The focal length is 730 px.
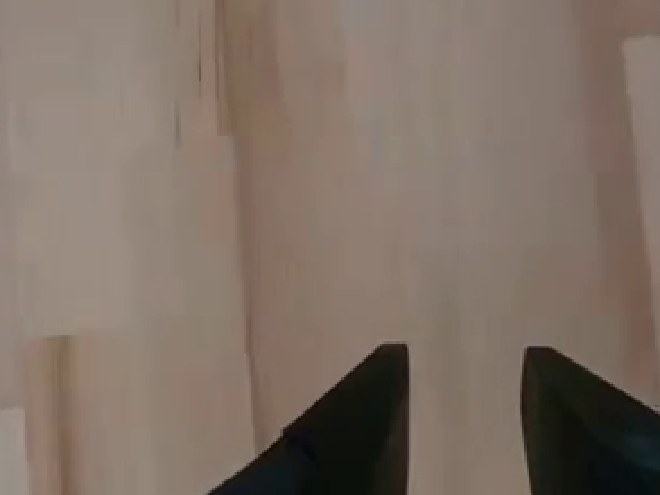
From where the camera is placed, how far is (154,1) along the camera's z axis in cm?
28.2

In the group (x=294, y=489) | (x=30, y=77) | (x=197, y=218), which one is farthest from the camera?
(x=30, y=77)

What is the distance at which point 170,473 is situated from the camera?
0.882 ft

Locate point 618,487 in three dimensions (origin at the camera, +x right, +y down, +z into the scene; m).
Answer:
(0.028, 0.023, 0.068)

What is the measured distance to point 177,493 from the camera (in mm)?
268

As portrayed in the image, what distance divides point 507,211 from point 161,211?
125 mm

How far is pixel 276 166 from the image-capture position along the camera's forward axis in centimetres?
26.5

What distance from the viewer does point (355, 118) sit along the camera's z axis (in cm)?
25.8

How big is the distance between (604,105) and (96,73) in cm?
18.7

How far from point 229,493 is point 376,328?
0.620 ft

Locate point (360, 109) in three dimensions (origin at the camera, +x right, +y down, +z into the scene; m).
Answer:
(0.011, -0.048, 0.258)

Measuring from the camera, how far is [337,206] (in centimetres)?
25.8

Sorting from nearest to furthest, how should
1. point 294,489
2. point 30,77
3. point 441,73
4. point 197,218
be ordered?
point 294,489, point 441,73, point 197,218, point 30,77

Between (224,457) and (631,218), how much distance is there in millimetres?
163

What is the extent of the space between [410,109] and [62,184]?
0.14 metres

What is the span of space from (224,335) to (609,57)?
0.537 ft

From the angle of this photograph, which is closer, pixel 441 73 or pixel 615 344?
pixel 615 344

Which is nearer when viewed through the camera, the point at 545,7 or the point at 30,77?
the point at 545,7

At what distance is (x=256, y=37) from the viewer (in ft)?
0.89

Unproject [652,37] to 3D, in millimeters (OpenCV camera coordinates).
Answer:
(106, -70, 233)

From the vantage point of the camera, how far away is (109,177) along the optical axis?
0.28 meters

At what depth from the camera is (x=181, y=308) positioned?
271 mm

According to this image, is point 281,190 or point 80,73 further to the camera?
point 80,73
